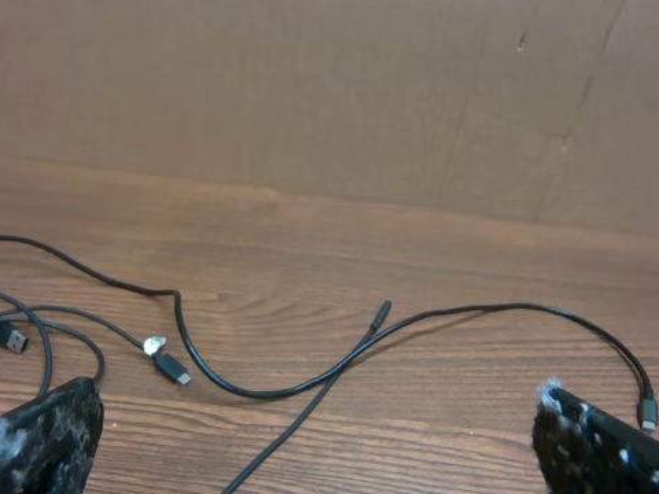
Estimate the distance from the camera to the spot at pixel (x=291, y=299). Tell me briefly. Somewhere near 15.9 in.
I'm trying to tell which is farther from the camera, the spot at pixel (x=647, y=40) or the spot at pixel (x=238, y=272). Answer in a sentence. The spot at pixel (x=647, y=40) is the farther one.
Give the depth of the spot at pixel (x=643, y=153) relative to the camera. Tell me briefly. About 23.3 in.
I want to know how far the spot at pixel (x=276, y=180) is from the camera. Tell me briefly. Close to 24.1 in.
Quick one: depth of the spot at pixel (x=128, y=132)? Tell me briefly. Estimated at 22.9 in.
